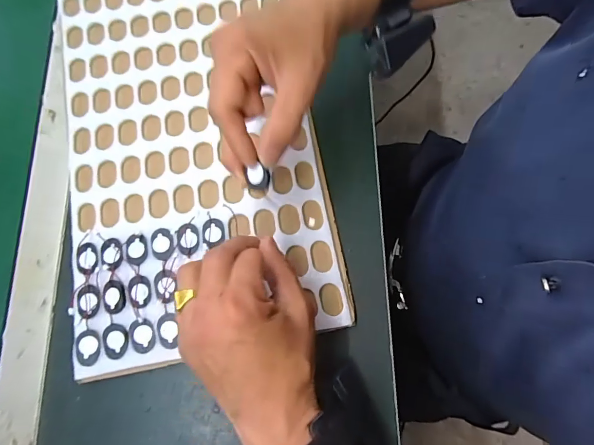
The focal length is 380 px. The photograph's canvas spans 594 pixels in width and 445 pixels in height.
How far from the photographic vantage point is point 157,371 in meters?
0.323

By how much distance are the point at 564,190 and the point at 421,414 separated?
402 mm

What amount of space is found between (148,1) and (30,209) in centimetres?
24.4

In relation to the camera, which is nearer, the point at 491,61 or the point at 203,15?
the point at 203,15

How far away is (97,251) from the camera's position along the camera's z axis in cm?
34.3

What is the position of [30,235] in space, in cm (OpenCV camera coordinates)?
(-25.4, 1.2, 36.4)

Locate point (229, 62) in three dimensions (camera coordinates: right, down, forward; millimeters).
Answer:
(-44, -105, 250)

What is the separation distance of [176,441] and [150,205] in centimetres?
20.3

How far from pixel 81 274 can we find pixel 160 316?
84 millimetres

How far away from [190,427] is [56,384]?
0.123m

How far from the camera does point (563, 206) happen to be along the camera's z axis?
198 mm

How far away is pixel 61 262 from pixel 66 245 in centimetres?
1.7

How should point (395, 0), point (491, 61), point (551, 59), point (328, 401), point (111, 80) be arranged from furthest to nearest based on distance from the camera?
point (491, 61)
point (111, 80)
point (395, 0)
point (328, 401)
point (551, 59)

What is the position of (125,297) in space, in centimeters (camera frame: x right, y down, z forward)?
(-14.9, 6.5, 33.1)

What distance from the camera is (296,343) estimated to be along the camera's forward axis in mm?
248

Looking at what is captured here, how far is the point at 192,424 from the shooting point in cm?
31.5

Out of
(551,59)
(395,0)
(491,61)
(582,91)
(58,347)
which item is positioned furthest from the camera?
(491,61)

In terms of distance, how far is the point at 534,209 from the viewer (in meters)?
0.220

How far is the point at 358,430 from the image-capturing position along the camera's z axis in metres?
0.292

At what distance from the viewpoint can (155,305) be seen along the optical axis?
329mm

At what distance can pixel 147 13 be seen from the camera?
400mm

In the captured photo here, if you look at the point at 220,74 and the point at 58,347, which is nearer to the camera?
the point at 220,74
